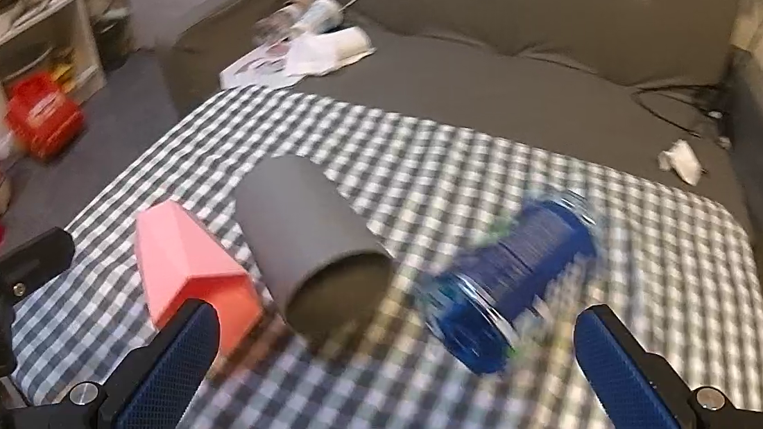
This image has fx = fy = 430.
Which appears later when sweeping across the photo from left to right, the blue bottle @ x=493, y=298 or the grey round cup? -> the blue bottle
To slide the grey round cup toward the blue bottle @ x=493, y=298, which way should I push it, left or right, from the camera's view? -> right
